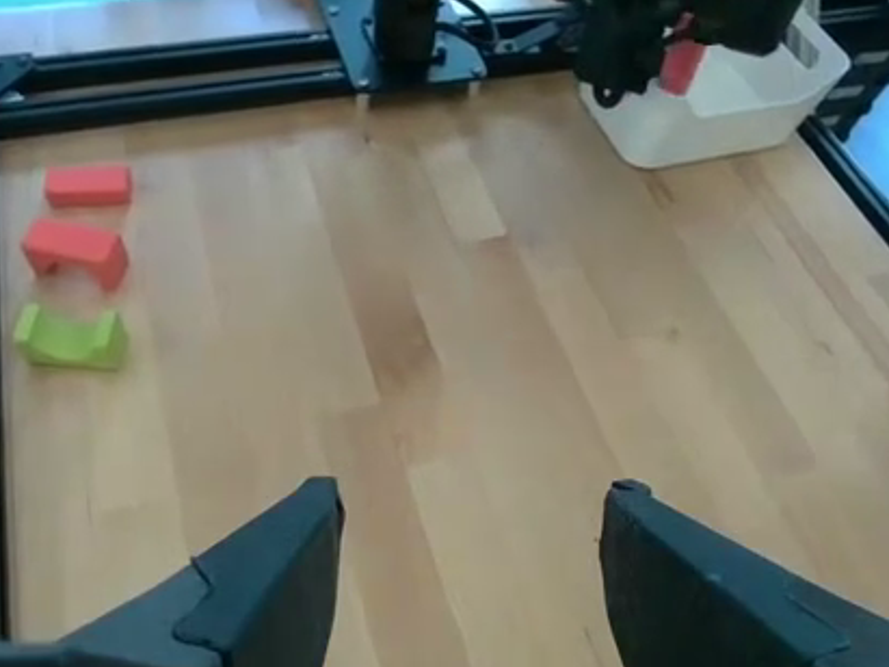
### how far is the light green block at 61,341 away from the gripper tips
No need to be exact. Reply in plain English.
Roughly 44 centimeters.

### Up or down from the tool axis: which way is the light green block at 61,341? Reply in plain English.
It's down.

